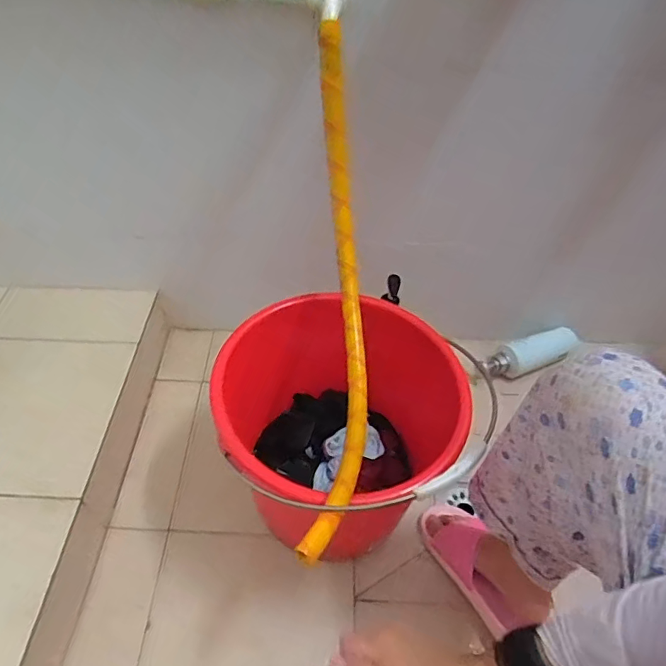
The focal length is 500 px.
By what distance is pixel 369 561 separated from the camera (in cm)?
78.6

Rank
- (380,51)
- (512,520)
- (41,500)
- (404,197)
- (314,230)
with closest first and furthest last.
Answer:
(512,520) < (41,500) < (380,51) < (314,230) < (404,197)

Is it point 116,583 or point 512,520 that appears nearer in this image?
point 512,520

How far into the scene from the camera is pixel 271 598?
73.7 cm

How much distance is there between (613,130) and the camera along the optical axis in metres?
0.877

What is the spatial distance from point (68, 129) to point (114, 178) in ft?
0.327

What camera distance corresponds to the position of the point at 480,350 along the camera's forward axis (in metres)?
1.071

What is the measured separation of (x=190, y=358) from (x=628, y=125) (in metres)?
0.895

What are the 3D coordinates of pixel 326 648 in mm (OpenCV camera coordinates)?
(-10, 442, 693)

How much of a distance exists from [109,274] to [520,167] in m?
0.869

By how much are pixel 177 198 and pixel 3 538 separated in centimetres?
60.1

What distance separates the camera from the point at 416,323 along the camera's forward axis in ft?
2.380

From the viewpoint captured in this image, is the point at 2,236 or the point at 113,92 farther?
the point at 2,236

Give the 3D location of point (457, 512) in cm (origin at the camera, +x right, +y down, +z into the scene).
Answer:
(20.2, 29.4, 82.2)

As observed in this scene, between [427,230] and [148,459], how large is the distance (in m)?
0.837

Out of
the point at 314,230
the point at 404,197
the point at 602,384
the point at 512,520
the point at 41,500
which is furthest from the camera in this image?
the point at 404,197

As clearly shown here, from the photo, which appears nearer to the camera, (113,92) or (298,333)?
(113,92)

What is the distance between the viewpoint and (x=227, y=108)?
0.761m

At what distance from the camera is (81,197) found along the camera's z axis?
34.78 inches

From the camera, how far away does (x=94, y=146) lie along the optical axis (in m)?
0.822

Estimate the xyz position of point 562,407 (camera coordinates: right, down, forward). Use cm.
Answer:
(19.3, 6.3, 42.9)

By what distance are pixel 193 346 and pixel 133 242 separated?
0.790 feet

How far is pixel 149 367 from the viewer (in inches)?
39.26
